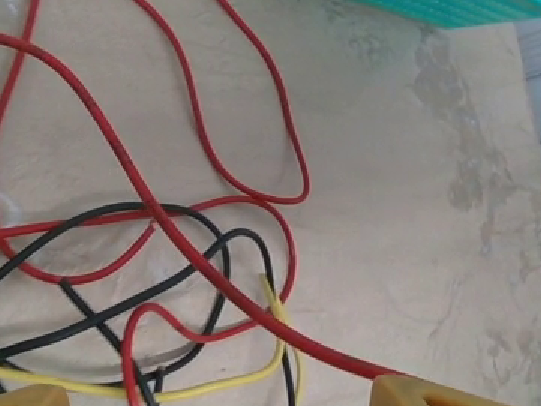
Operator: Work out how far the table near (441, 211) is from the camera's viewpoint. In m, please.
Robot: 0.433 meters.
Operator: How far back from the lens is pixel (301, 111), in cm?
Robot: 33.1 centimeters.
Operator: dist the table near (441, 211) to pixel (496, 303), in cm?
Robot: 9.8 centimeters.
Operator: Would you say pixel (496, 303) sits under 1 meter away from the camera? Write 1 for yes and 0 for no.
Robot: 1
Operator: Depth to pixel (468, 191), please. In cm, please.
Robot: 47.2 centimeters.
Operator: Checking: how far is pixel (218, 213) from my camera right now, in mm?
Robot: 271 millimeters.
